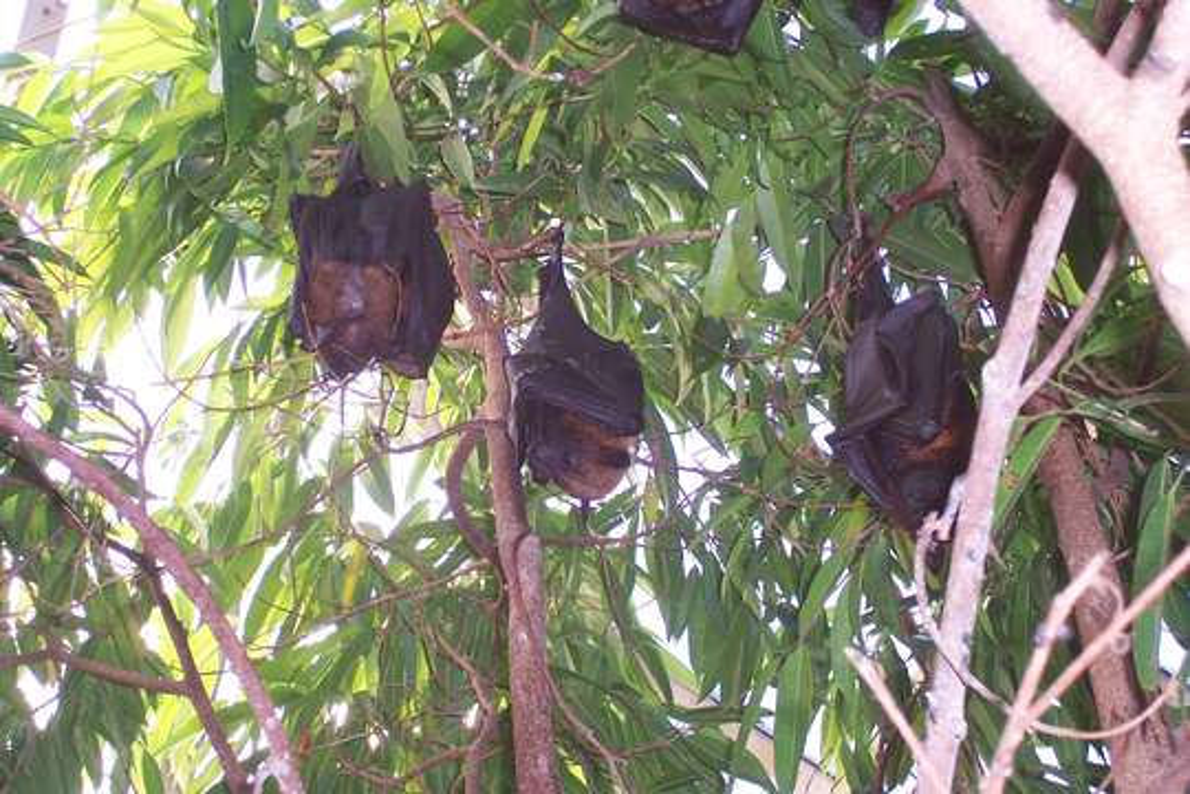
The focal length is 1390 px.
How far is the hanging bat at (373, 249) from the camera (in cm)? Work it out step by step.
Endpoints: (354, 148), (354, 374)
Physical size ≈ 24.5 cm
Apparent size = 374 - 148 = 226 px
Depth = focal length * physical size / apparent size = 1390 * 24.5 / 226 = 150.7 cm
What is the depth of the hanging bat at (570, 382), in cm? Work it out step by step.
Endpoints: (561, 230), (561, 490)
Physical size ≈ 29.7 cm
Apparent size = 490 - 230 = 260 px
Depth = focal length * physical size / apparent size = 1390 * 29.7 / 260 = 158.8 cm
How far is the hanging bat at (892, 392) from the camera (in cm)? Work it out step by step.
Endpoints: (933, 287), (888, 520)
Physical size ≈ 23.9 cm
Apparent size = sqrt((933 - 888)^2 + (520 - 287)^2) = 237 px
Depth = focal length * physical size / apparent size = 1390 * 23.9 / 237 = 140.2 cm
